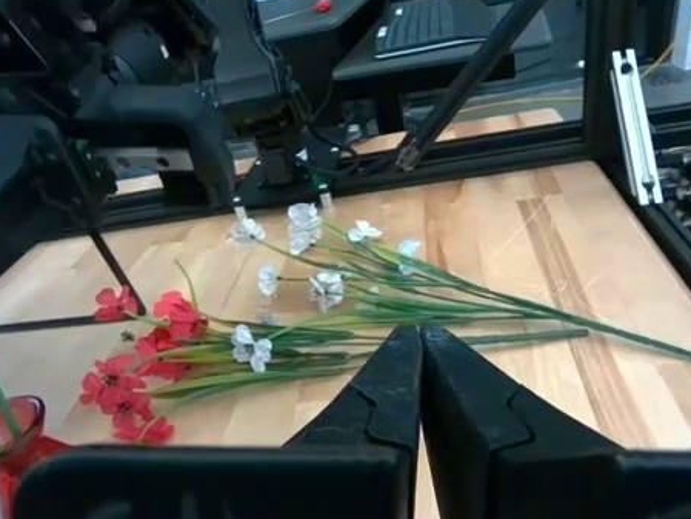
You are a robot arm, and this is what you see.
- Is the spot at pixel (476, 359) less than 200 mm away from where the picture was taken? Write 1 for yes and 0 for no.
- 1
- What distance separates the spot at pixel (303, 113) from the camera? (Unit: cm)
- The spot at pixel (303, 113) sits about 56.7 cm away.
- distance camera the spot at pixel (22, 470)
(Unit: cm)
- About 24.4 cm.
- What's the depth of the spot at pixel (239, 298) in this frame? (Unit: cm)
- Looks like 47.5 cm.
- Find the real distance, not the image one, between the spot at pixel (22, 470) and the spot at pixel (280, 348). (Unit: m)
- roughly 0.174 m
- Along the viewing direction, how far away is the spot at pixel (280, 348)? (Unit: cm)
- 37.4 cm from the camera.
